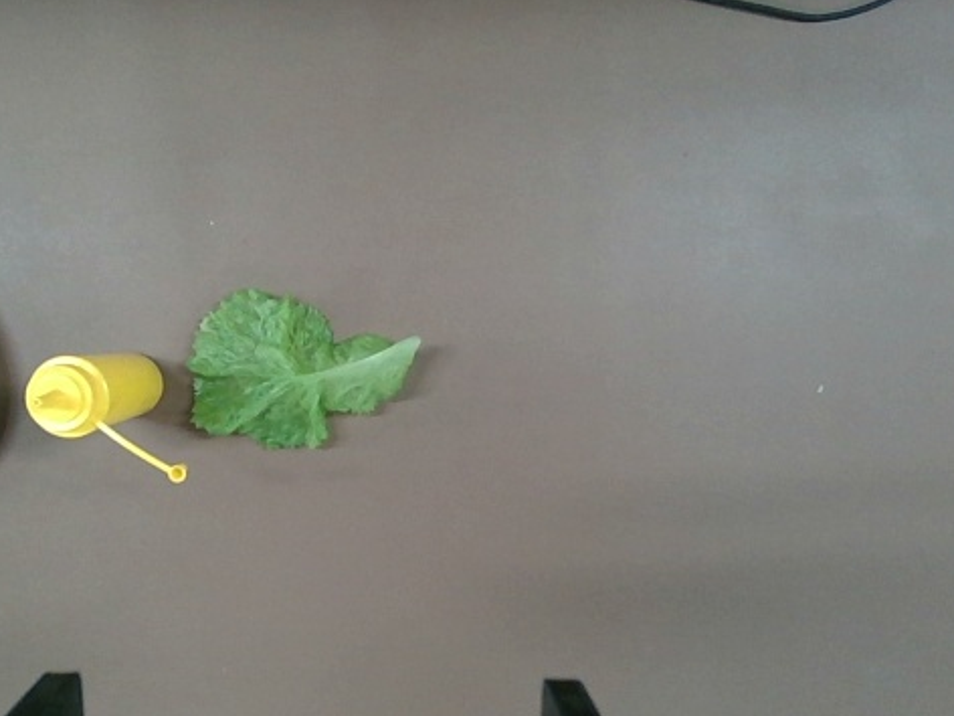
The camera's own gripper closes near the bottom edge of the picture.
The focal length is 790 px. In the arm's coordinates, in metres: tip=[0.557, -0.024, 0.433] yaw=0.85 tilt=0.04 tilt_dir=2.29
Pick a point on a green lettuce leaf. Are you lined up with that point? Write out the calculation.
Green lettuce leaf: at (269, 367)
Going straight down, the gripper lands at: (348, 447)
Gap right in the image ≈ -0.056 m
Gap up in the image ≈ 0.062 m
Image right, in the arm's axes = (cos(yaw), sin(yaw)) = (cos(0.85), sin(0.85)) = (0.660, 0.751)
Image up, in the arm's axes = (-sin(yaw), cos(yaw)) = (-0.751, 0.660)
Move = gap right × image right + gap up × image up = -0.056 × (0.660, 0.751) + 0.062 × (-0.751, 0.660) = (-0.084, -0.001) m
Goal = tip + move = (0.557, -0.024) + (-0.084, -0.001) = (0.473, -0.025) m
Distance to move = √((-0.084)² + (-0.001)²) = 0.084 m
Lined up (within 0.02 m)? 0.084 ≥ 0.02, so no
